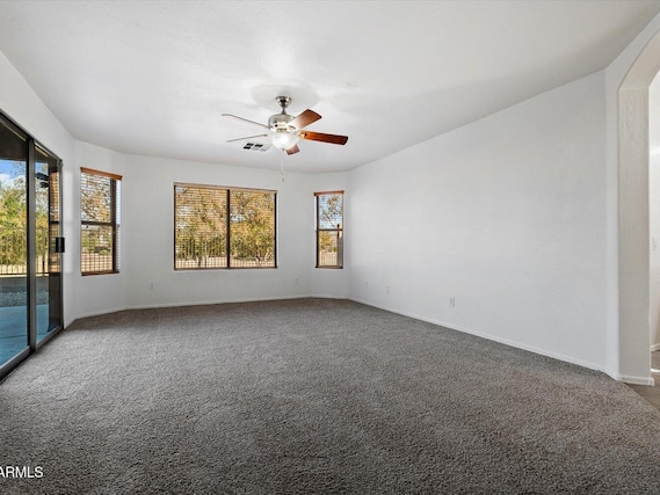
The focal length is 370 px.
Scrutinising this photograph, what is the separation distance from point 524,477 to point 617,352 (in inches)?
77.7

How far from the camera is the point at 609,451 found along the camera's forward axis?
80.0 inches

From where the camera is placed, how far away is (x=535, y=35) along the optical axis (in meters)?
2.74

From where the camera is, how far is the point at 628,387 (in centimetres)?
295

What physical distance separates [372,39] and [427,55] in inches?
20.4

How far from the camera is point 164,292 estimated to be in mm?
6707

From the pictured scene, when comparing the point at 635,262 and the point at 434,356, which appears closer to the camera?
the point at 635,262

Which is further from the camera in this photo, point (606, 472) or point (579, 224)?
point (579, 224)

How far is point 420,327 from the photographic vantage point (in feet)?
16.5

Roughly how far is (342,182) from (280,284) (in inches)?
96.8

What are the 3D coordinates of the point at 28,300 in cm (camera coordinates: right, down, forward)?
(-302, 53, 372)

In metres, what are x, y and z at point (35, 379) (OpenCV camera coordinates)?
(-2.46, 1.11, 3.11)

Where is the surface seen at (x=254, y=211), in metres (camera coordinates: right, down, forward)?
(-1.51, -0.72, 7.47)

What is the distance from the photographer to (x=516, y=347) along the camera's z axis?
4.04m

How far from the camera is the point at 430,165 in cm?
539

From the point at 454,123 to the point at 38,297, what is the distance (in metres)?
5.24

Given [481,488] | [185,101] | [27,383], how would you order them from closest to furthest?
[481,488], [27,383], [185,101]

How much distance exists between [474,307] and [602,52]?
9.36 feet

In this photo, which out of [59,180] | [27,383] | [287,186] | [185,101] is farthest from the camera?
[287,186]

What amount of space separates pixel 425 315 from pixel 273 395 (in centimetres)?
324

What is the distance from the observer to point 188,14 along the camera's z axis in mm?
2493

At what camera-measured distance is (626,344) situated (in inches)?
122

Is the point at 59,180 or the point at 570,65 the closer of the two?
the point at 570,65
